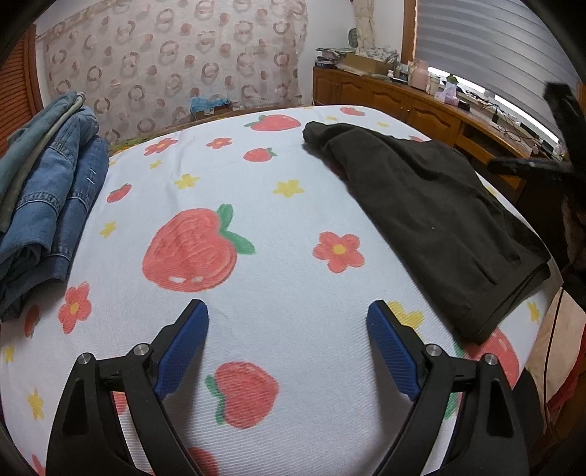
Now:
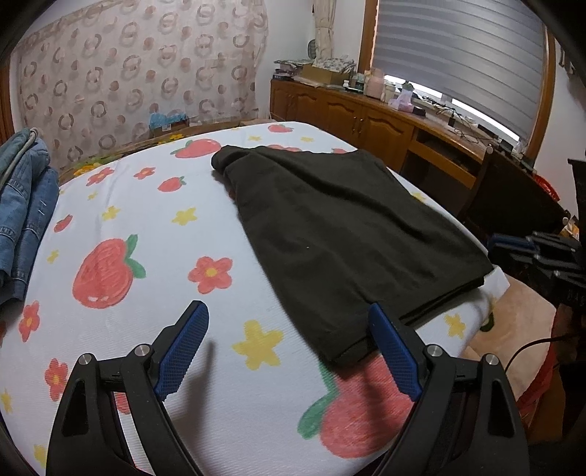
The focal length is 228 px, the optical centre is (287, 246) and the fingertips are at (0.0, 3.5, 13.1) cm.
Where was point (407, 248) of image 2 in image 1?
[499, 233]
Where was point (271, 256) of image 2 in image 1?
[403, 235]
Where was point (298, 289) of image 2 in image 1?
[435, 267]
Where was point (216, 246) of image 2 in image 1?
[336, 222]
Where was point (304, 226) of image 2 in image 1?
[421, 207]
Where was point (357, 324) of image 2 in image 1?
[487, 301]
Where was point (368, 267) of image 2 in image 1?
[481, 249]
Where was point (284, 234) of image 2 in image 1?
[409, 213]
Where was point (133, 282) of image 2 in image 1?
[239, 259]
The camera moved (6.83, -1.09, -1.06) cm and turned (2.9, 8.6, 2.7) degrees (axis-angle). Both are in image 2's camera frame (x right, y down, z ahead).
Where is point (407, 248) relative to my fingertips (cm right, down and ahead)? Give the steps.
Same point in image 1: (499, 233)
Lens distortion: too large to triangulate
Estimated depth ≈ 17.6 cm
Right of the camera ≈ 10.3 cm
Down from the camera ≈ 0.2 cm
Offset = (right, down, depth) − fingertips = (10.3, 0.2, 17.6) − (0.0, 3.5, 13.1) = (10.3, -3.3, 4.5) cm
Between the fingers? no
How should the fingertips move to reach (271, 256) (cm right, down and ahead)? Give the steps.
Same point in image 1: (403, 235)
Lens distortion: too large to triangulate
Estimated depth ≈ 16.7 cm
Right of the camera = (x − centre x) × depth ÷ focal length = (271 − 287) × 16.7 ÷ 228 = -1.2 cm
Down from the camera = (y − centre y) × depth ÷ focal length = (256 − 246) × 16.7 ÷ 228 = 0.7 cm
Offset = (right, down, depth) − fingertips = (-1.2, 0.7, 16.7) − (0.0, 3.5, 13.1) = (-1.2, -2.8, 3.6) cm
Between the fingers? no
